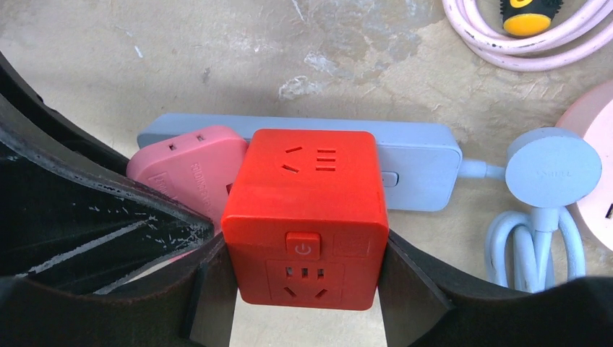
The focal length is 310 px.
[request] Pixel 404,58 — depth (millimetres)? No need to be exact.
[reply] approx. 189 millimetres
[request] How far back from the lens is pixel 250,52 (millimetres)? No need to be exact.
[reply] approx. 203 millimetres
[request] Depth-wise, which is further back, pixel 418,175 or pixel 120,136?
[reply] pixel 120,136
[request] Which is nearer to the camera, would you say: pixel 469,84 or pixel 241,185?
[reply] pixel 241,185
